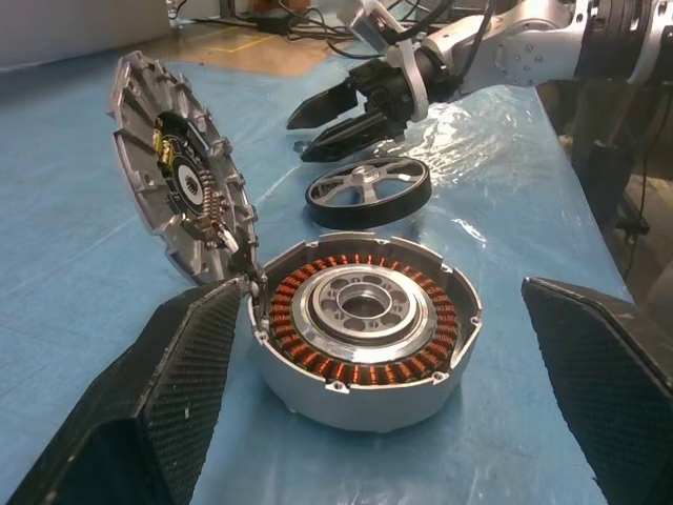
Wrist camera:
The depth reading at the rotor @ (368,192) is 0.260m.
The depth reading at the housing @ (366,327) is 0.156m.
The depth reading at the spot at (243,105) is 0.479m.
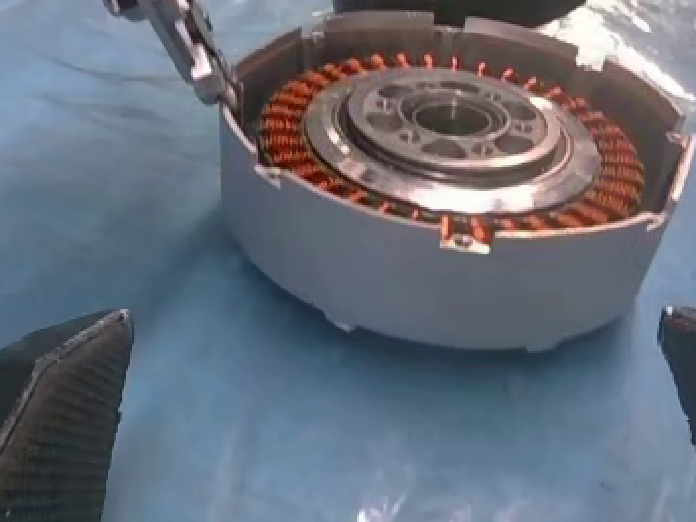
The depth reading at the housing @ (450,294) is 0.126m.
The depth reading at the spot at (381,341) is 0.150m.
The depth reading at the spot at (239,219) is 0.146m.
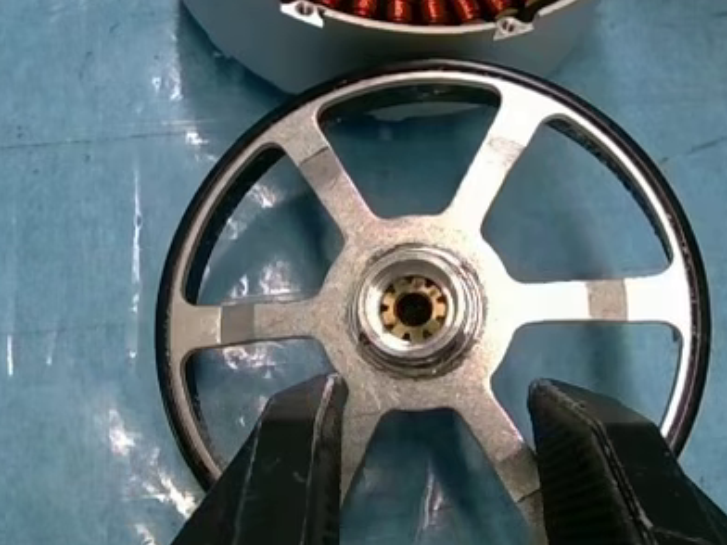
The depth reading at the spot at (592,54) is 0.166m.
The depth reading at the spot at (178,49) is 0.154m.
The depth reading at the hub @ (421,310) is 0.103m.
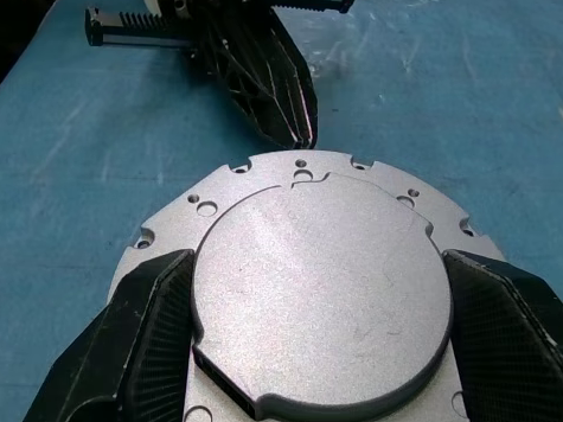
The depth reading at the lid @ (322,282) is 0.093m.
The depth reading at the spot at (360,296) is 0.091m.
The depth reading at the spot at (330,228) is 0.102m.
